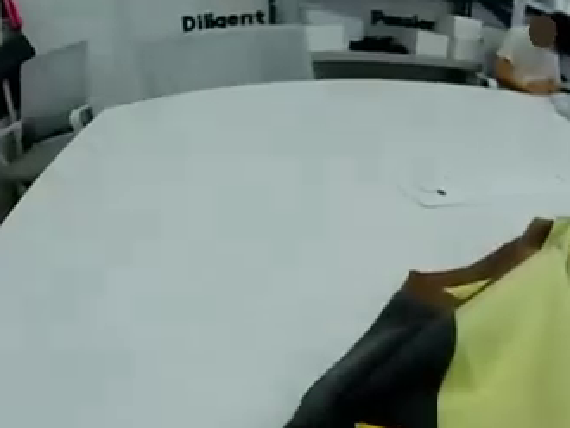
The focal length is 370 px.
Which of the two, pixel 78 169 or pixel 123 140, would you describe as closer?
pixel 78 169

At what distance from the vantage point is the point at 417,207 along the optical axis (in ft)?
1.04

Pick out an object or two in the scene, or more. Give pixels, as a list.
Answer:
- garment (524, 389)

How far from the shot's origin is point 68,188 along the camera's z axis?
404 mm

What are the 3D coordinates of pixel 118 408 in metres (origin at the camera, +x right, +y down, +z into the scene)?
(-0.091, 0.099, 0.160)

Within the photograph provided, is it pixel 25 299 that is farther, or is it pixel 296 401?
pixel 25 299

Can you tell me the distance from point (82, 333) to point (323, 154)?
0.32 metres

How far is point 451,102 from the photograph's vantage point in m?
0.70

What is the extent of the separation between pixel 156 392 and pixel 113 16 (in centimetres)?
228.5

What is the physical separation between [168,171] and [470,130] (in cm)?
45.8

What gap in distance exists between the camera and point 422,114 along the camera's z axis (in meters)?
0.59

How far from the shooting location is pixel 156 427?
15.1 centimetres

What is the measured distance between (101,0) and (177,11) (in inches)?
20.37

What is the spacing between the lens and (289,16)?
5.606 feet

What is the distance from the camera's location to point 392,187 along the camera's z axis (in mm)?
351

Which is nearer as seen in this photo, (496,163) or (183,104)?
(496,163)

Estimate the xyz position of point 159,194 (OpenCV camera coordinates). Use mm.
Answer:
(-129, -23, 363)

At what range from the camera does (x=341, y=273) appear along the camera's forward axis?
0.802 ft
